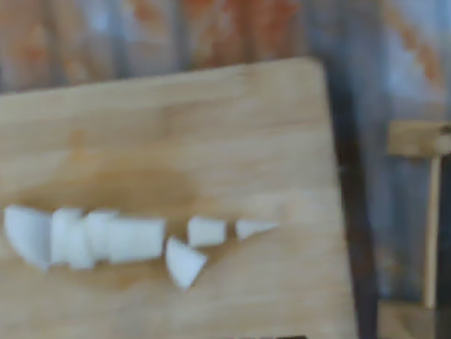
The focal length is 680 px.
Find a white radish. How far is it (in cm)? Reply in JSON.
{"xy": [205, 228], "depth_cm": 39.9}
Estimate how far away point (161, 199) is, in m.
0.41
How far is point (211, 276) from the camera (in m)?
0.41
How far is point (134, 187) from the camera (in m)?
0.41
